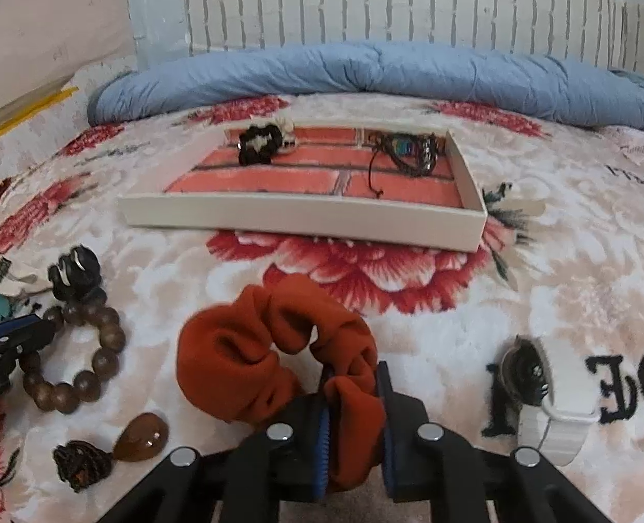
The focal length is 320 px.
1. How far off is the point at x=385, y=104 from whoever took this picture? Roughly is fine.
63 cm
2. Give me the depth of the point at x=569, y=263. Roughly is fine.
21 cm
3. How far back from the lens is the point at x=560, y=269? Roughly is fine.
21 cm
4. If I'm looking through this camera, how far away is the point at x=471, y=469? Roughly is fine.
5 cm
